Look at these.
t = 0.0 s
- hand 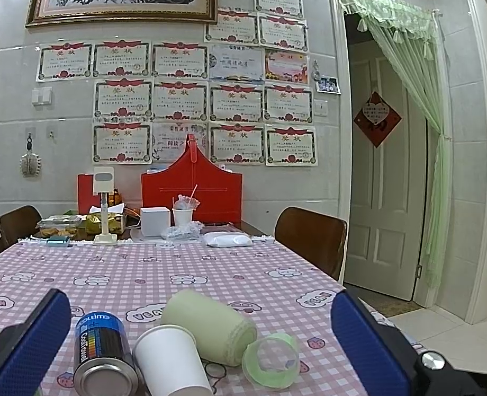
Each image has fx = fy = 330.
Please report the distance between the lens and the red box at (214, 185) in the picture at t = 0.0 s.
1.33 metres
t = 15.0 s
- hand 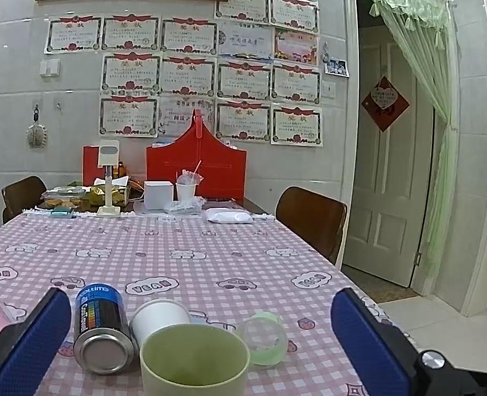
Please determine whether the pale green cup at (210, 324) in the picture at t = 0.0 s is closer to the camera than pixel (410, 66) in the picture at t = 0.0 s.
yes
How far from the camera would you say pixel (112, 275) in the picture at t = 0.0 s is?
0.67 metres
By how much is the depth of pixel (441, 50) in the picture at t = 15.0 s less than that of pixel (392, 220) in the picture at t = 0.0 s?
0.57 metres
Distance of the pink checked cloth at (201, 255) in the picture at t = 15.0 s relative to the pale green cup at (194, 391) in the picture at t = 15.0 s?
0.53 metres
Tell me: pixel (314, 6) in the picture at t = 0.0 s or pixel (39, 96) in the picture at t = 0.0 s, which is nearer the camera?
pixel (39, 96) in the picture at t = 0.0 s
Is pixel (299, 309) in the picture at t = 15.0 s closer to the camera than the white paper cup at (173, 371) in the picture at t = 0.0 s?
no
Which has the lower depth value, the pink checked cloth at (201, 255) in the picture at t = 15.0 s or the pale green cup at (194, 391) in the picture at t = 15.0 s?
the pale green cup
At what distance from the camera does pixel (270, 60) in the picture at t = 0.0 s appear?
1.56 metres
